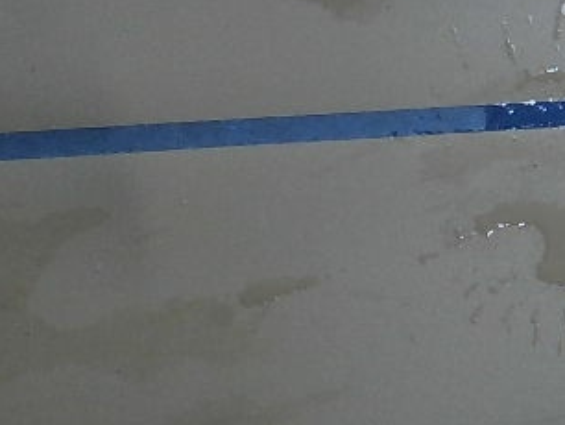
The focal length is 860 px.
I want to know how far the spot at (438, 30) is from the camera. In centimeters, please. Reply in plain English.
The spot at (438, 30) sits about 32 centimeters away.

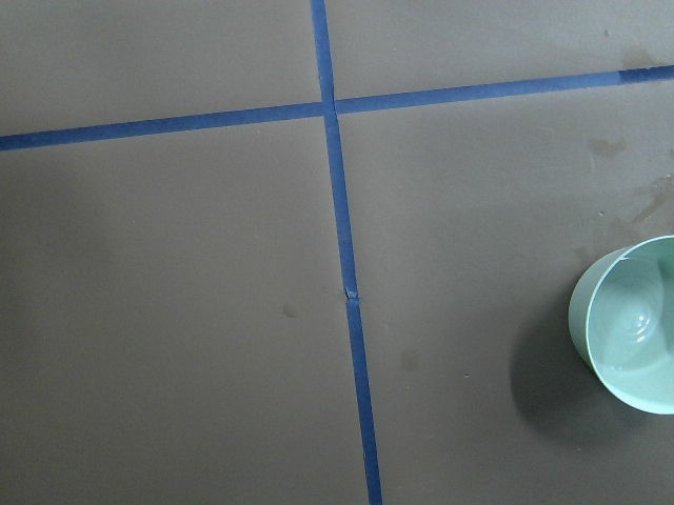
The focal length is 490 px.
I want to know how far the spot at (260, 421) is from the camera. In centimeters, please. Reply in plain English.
The spot at (260, 421) sits about 35 centimeters away.

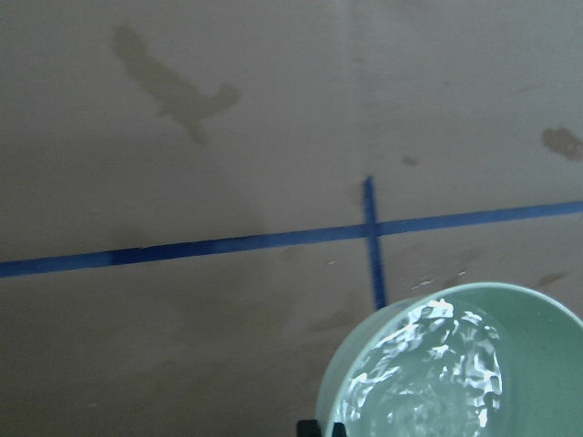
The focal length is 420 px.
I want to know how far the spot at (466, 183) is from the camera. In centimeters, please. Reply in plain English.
The spot at (466, 183) sits about 34 centimeters away.

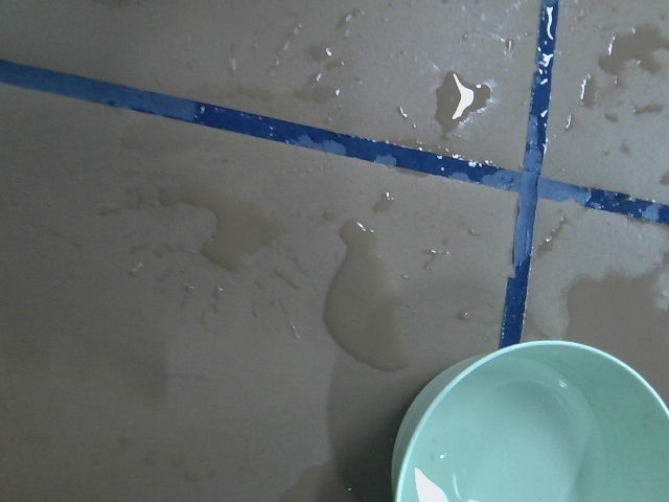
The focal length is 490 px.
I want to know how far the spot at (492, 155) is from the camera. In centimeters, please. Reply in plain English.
The spot at (492, 155) sits about 23 centimeters away.

